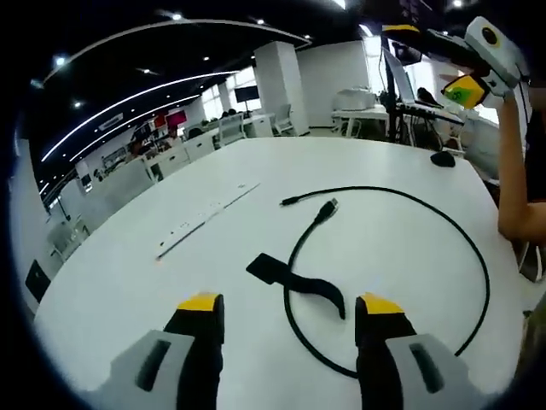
The z-distance from the camera to the black Velcro strap at pixel column 294, row 282 is 19.5 cm.
Comparing pixel column 285, row 114 and pixel column 420, row 202, the more distant object is pixel column 285, row 114.
Of pixel column 426, row 289 and pixel column 261, row 243, the one in front from the camera's view is pixel column 426, row 289.
The estimated distance from the black Velcro strap at pixel column 294, row 282 to pixel column 329, row 329 is 6.9 cm.
In this image, the depth of pixel column 323, row 114 is roughly 418.7 cm.
The depth of pixel column 311, row 67 minus the depth of pixel column 329, row 329 comes out to 347.6 cm.
